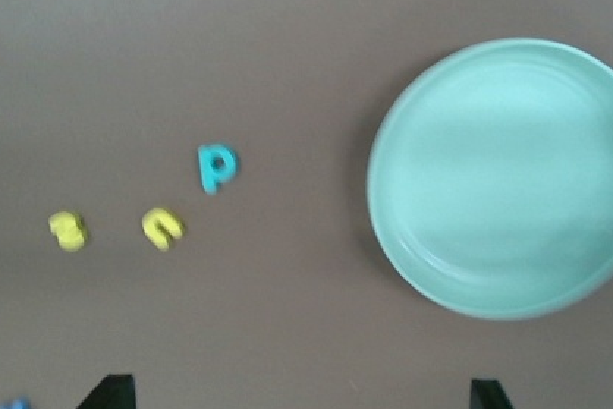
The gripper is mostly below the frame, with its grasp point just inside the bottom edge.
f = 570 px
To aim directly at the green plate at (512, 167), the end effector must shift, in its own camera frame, up.
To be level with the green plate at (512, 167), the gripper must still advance 247mm.
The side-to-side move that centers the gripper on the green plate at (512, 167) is 132mm right.
